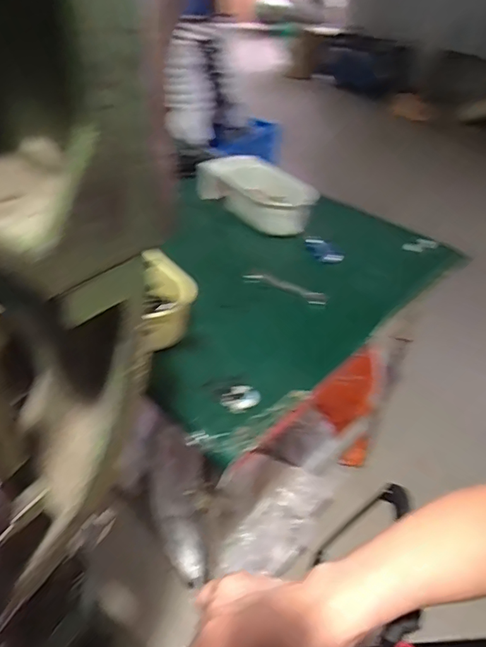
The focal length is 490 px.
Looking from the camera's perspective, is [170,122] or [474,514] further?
[170,122]

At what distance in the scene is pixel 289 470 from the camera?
1.205 metres

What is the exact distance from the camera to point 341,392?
4.913 ft

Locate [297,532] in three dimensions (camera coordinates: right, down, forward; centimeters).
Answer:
(13.2, 50.4, 118.1)

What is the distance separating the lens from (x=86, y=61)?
16.5 centimetres

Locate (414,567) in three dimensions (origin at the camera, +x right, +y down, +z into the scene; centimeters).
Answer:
(12.8, 18.3, 36.6)

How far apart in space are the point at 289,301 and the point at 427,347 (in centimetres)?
88.2

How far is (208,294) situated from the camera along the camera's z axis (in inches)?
35.84

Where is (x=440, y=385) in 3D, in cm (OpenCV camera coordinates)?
(69.8, 22.0, 173.4)

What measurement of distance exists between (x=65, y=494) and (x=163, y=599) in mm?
1215

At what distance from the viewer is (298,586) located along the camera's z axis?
35.5cm

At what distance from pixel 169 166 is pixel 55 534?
0.216m

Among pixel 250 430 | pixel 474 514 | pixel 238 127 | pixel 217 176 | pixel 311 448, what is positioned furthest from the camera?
pixel 238 127

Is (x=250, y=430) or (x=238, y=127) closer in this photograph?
(x=250, y=430)

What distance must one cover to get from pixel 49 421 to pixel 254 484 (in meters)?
0.978

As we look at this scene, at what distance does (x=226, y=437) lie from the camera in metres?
0.675

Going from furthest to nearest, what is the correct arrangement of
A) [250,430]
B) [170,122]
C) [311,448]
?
1. [170,122]
2. [311,448]
3. [250,430]

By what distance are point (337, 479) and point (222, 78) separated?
1.736 metres

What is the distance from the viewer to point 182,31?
2.025 meters

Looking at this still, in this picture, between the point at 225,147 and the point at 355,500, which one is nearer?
the point at 355,500

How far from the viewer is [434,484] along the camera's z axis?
1645 mm

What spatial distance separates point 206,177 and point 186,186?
0.088 meters

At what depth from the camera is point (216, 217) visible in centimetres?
115.9
